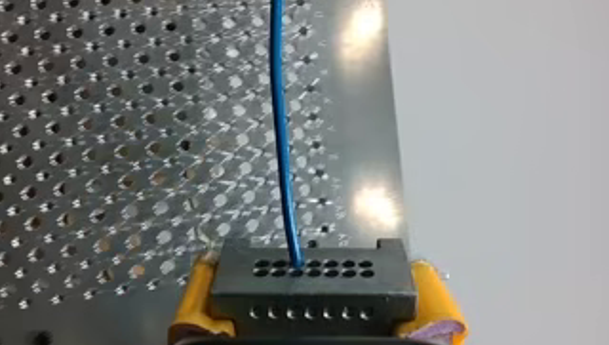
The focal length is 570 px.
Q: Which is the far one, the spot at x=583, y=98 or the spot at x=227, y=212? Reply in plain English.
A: Between the spot at x=583, y=98 and the spot at x=227, y=212, the greater distance from the camera belongs to the spot at x=583, y=98.
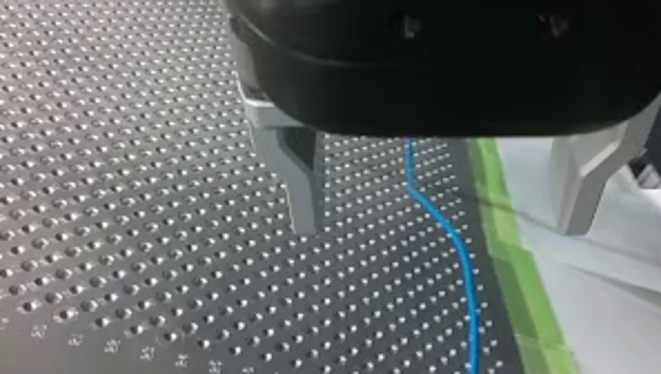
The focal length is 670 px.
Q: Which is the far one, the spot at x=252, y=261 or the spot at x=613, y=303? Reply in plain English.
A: Between the spot at x=252, y=261 and the spot at x=613, y=303, the greater distance from the camera belongs to the spot at x=613, y=303.
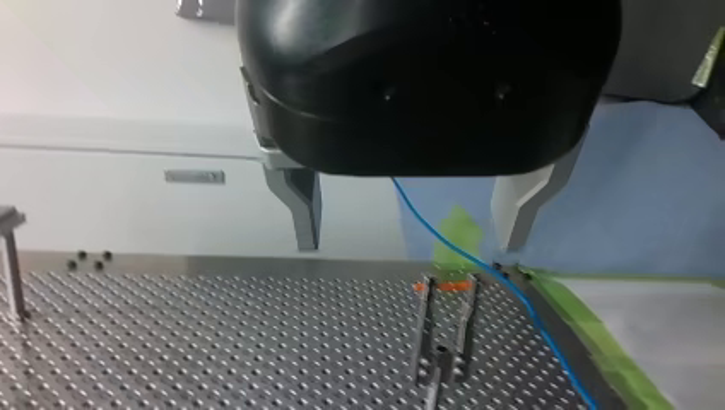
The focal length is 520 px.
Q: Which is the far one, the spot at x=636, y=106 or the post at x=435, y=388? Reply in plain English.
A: Between the spot at x=636, y=106 and the post at x=435, y=388, the greater distance from the camera belongs to the spot at x=636, y=106.
